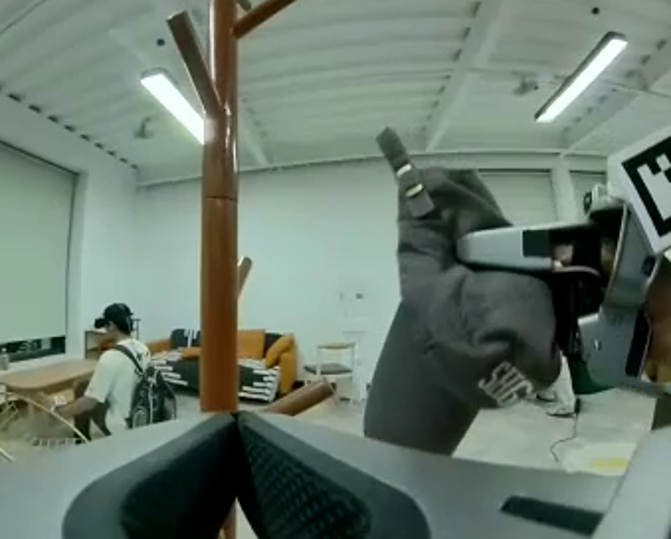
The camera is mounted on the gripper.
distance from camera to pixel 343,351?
Pixel 343,351 sits about 387.6 cm away.

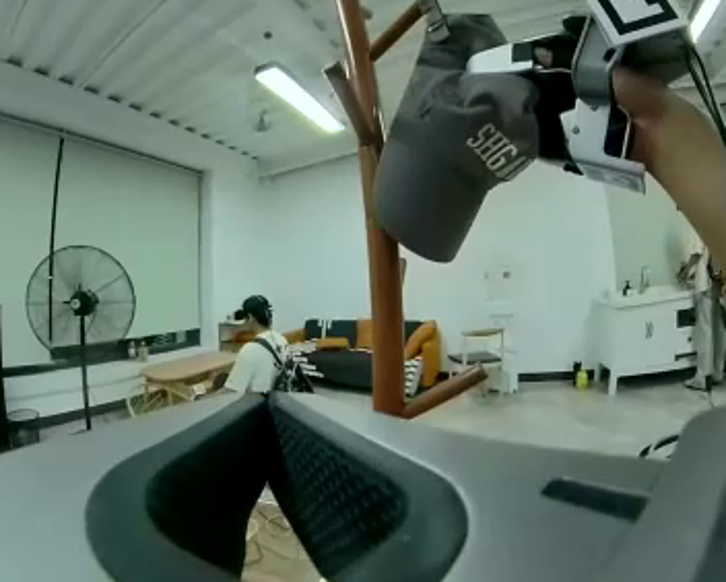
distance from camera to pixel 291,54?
Pixel 291,54 sits about 250.4 cm away.

